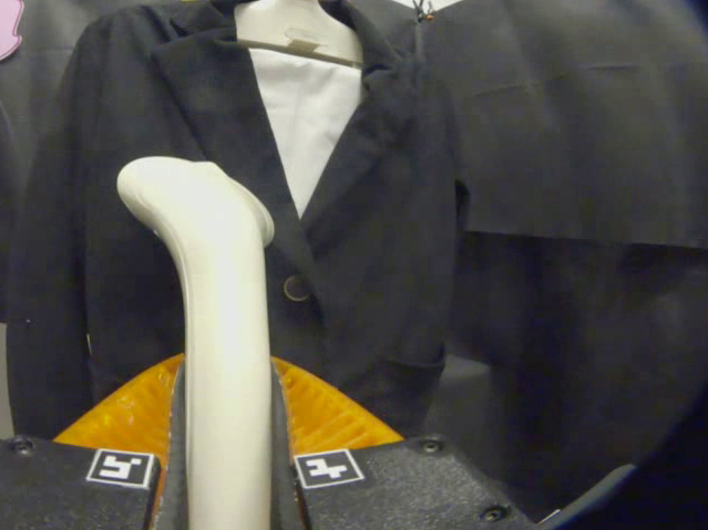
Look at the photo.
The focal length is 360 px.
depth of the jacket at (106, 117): 18.3 centimeters
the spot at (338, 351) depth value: 29.7 centimeters
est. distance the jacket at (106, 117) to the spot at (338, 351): 27.9 centimeters
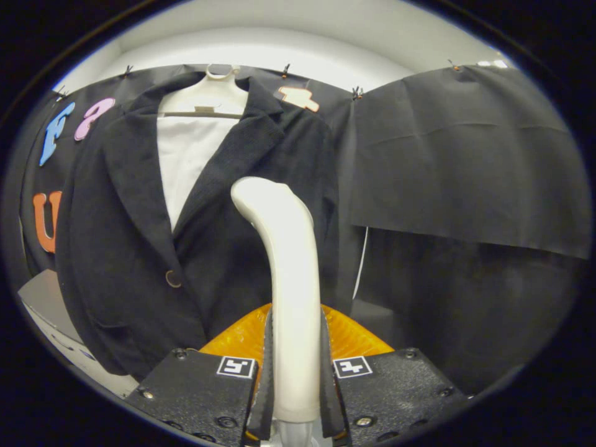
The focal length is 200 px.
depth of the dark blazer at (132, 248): 16.0 centimeters
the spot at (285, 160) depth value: 23.2 centimeters
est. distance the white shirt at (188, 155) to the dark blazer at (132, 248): 13.8 centimeters
